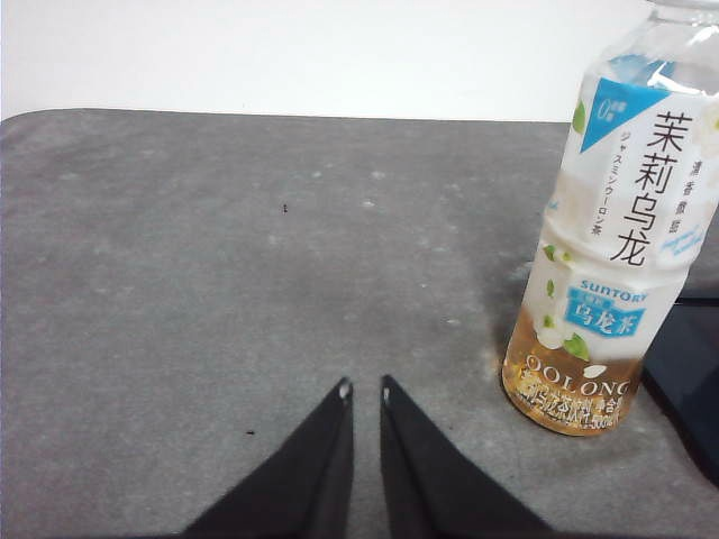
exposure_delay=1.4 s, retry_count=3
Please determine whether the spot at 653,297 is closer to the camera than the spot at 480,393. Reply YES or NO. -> YES
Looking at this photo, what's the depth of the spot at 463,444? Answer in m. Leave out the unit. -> 0.254
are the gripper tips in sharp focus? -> No, the dark fingers at the bottom look blurry.
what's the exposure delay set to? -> The exposure delay is set to 1.4 s.
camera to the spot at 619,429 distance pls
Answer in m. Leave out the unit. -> 0.266
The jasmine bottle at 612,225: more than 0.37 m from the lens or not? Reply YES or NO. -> NO
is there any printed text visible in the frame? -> Yes, there is.
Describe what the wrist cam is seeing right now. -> A dark grey, slightly speckled surface fills most of the view, with a plain white background behind it. A Suntory jasmine oolong tea bottle stands on the right, next to a black object at the edge of the frame. Two dark pointed gripper fingers come in from the bottom.
